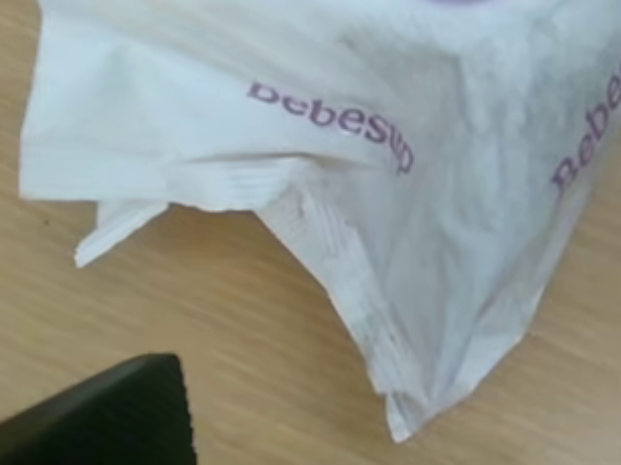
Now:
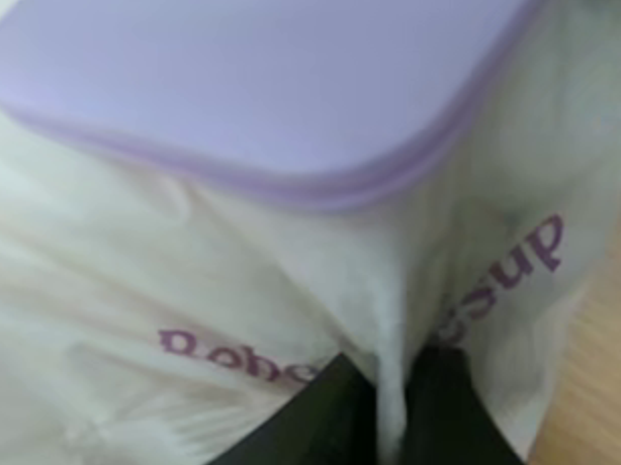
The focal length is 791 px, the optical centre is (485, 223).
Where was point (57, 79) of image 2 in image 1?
out of view
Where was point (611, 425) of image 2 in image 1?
out of view
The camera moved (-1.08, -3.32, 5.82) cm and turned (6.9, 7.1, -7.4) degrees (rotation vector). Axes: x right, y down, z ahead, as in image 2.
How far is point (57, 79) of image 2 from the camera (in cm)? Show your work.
In image 1: out of view, so can't triangulate
Estimated depth ~ 9.1 cm
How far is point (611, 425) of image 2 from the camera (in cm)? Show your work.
In image 1: out of view, so can't triangulate
Estimated depth ~ 17.0 cm
